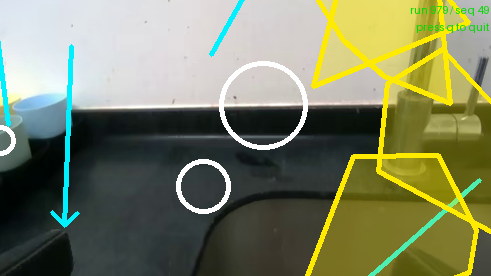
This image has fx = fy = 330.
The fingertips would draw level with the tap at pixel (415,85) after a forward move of 26.5 cm.
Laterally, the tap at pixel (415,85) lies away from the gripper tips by 18.8 cm right.
